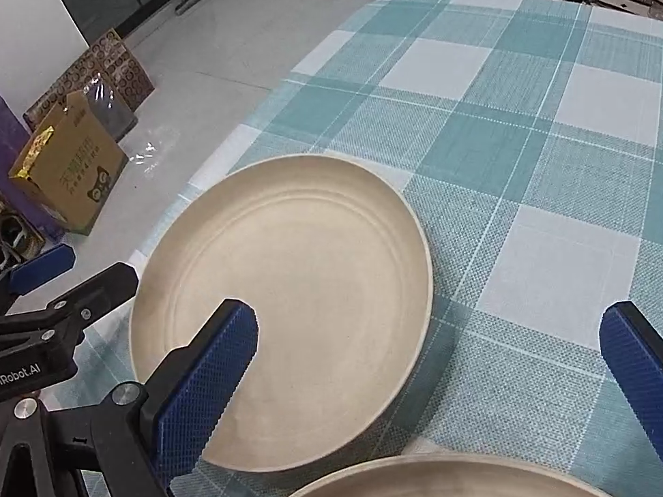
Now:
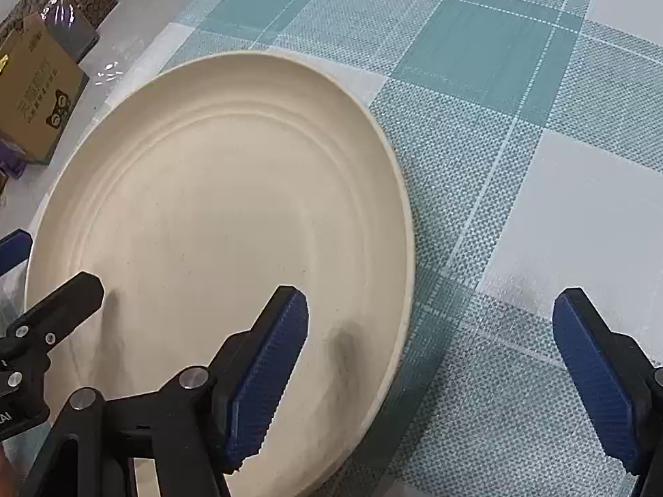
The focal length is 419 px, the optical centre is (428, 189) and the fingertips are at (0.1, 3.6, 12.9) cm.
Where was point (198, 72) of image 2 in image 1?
[275, 167]
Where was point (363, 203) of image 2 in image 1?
[400, 256]
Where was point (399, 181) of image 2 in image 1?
[424, 242]
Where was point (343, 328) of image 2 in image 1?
[385, 333]
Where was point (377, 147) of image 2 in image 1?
[409, 220]
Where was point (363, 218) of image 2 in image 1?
[400, 265]
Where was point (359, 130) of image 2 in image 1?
[396, 209]
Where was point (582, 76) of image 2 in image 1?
[548, 165]
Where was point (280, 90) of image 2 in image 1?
[339, 181]
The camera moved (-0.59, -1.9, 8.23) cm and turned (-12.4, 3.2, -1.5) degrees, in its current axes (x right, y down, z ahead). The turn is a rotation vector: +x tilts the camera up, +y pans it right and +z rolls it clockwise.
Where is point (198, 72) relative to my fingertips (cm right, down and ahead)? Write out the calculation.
Match in image 1: (275, 167)
Lens distortion: too large to triangulate
Estimated depth ≈ 17.5 cm
Right of the camera ≈ -11.2 cm
Down from the camera ≈ -5.7 cm
From the fingertips = (right, down, depth) − fingertips = (-11.2, -5.7, 17.5) − (0.1, 3.6, 12.9) = (-11.3, -9.3, 4.6) cm
Would closing now pinch that exact spot? no
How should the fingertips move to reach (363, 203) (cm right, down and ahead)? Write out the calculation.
Match in image 1: (400, 256)
Lens distortion: small
With the camera's turn undone = (400, 256) rotated by (12.4, -3.2, 1.5) degrees = (376, 164)
Parallax in y = 164 − 203 = -39 px
Pixels from centre = 164 − 189 = -25 px
Depth = (focal length × move down − pixels from centre × move ahead) ÷ parallax = (419 × (-1.9) − (-25) × 8.23) ÷ (-39) = (-796.1 − (-205.75)) ÷ (-39) = -590.35 ÷ (-39) = 15.1 cm
Right of the camera = (x − centre x) × depth ÷ focal length = (363 − 428) × 15.1 ÷ 419 = -2.3 cm
Down from the camera = (y − centre y) × depth ÷ focal length = (203 − 189) × 15.1 ÷ 419 = 0.5 cm
From the fingertips = (right, down, depth) − fingertips = (-2.3, 0.5, 15.1) − (0.1, 3.6, 12.9) = (-2.4, -3.1, 2.2) cm
Would closing now pinch that exact spot? no
